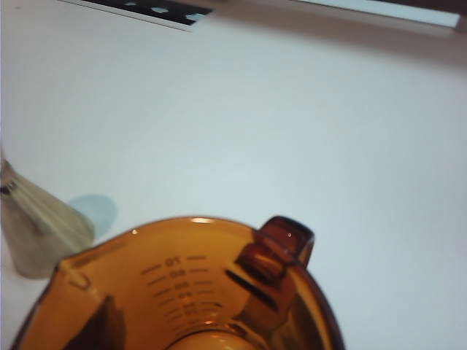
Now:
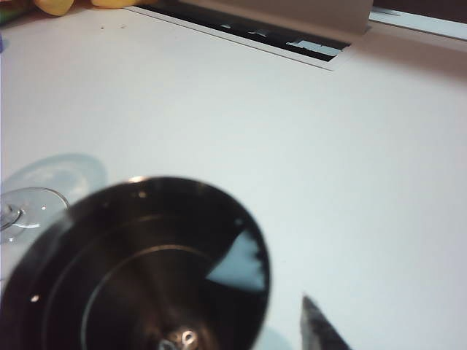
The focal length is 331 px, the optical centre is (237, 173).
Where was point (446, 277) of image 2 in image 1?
[225, 156]
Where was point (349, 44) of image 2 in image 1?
[212, 10]
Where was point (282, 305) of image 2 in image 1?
[113, 184]
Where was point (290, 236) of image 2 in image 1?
[128, 145]
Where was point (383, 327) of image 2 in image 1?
[176, 186]
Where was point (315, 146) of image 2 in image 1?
[162, 87]
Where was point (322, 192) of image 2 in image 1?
[159, 116]
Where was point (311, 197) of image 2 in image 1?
[150, 120]
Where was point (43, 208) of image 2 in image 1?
out of view
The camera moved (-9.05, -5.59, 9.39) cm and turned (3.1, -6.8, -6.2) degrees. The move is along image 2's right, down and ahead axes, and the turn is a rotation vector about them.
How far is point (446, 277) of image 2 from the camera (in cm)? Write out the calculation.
In image 1: (225, 156)
Lens distortion: small
With the camera's turn undone = (225, 156) rotated by (-3.1, 6.8, 6.2) degrees = (265, 175)
Disparity in x = 265 - 446 = -181 px
Pixels from centre = 265 - 237 = 28 px
Depth = (focal length · move right - pixels from centre · move ahead) / disparity = (331 · (-9.05) - 28 · 9.39) / (-181) = (-2995.55 - 262.92) / (-181) = -3258.47 / (-181) = 18.0 cm
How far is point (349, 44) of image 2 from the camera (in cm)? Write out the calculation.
In image 1: (212, 10)
Lens distortion: small
With the camera's turn undone = (212, 10) rotated by (-3.1, 6.8, 6.2) degrees = (268, 32)
Disparity in x = 268 - 349 = -81 px
Pixels from centre = 268 - 237 = 31 px
Depth = (focal length · move right - pixels from centre · move ahead) / disparity = (331 · (-9.05) - 31 · 9.39) / (-81) = (-2995.55 - 291.09) / (-81) = -3286.64 / (-81) = 40.6 cm
